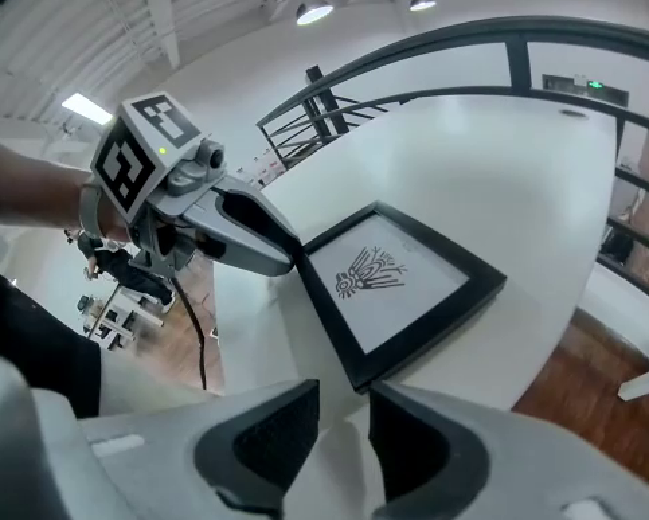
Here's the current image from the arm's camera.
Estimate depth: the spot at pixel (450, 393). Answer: 8.3 cm.
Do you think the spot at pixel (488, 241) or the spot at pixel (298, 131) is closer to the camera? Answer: The spot at pixel (488, 241).
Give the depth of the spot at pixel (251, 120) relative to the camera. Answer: 314.7 cm.
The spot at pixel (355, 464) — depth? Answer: 7.9 cm.
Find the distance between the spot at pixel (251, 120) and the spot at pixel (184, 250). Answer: 399.6 cm.
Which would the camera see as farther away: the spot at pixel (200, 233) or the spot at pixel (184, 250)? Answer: The spot at pixel (184, 250).
